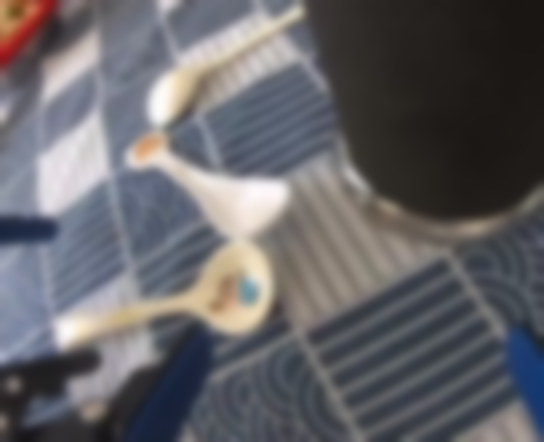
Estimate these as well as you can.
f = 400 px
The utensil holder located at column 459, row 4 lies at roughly 64 millimetres from the camera.
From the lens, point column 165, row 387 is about 89 millimetres away.
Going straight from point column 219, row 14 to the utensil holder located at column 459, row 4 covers 274 millimetres.
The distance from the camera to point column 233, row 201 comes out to 195 millimetres.
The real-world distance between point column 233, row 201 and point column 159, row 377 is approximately 115 millimetres.
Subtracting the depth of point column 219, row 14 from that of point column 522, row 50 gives -223 millimetres.
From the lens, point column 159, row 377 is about 90 millimetres away.
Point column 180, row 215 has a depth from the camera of 219 millimetres.
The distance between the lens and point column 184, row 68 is 250 millimetres.
